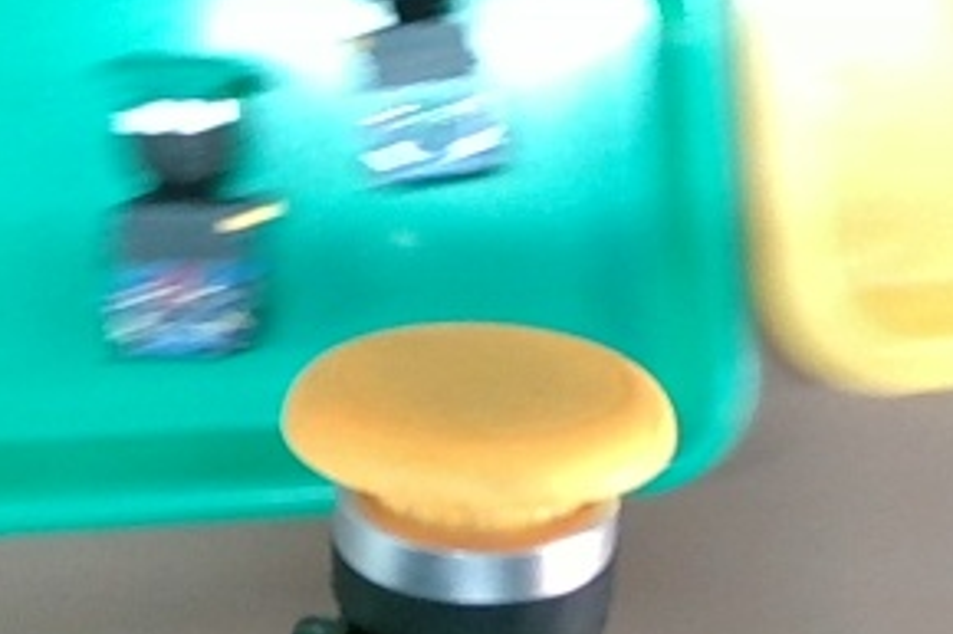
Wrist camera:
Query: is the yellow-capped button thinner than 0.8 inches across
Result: No
